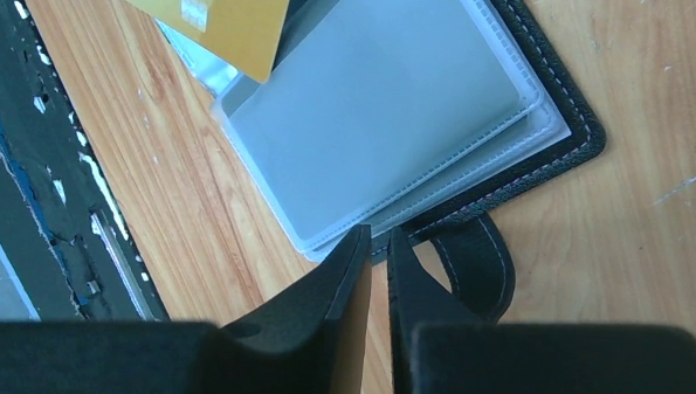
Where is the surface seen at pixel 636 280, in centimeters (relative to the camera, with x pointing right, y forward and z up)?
(7.8, 13.0, -2.3)

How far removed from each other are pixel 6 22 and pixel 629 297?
0.27 meters

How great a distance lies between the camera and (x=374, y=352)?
19.3cm

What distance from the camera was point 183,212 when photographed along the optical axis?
22.0 centimetres

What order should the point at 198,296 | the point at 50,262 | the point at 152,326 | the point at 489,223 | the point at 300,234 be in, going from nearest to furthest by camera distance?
the point at 152,326
the point at 489,223
the point at 300,234
the point at 198,296
the point at 50,262

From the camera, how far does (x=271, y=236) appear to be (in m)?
0.20

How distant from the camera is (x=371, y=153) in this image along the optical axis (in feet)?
0.47

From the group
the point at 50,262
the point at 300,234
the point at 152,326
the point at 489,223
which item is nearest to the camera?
the point at 152,326

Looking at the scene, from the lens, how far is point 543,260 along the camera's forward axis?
0.465 ft

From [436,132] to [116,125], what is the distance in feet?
0.50

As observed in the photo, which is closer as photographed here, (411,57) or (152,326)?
(152,326)

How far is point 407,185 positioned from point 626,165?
57mm

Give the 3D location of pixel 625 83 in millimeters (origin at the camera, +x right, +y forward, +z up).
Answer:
(66, 112, 27)

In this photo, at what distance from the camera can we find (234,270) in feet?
0.71

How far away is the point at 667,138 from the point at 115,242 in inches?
9.47

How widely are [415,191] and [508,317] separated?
5.3cm

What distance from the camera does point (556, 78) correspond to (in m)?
0.12

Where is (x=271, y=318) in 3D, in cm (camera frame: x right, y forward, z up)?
(-1.2, 8.2, -1.9)

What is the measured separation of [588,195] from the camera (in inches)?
5.02

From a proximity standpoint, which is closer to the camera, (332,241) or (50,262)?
(332,241)

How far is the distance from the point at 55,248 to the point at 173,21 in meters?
0.19

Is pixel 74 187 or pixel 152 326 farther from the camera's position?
pixel 74 187

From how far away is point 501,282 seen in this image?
14.6cm
